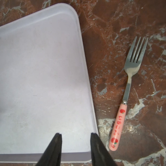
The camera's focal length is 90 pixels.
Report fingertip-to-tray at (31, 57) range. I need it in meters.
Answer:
0.166m
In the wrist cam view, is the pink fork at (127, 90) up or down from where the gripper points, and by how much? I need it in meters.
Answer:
up by 0.008m
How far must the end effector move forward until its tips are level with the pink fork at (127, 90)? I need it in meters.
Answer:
0.072m
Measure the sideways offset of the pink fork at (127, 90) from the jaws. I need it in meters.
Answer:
right by 0.085m
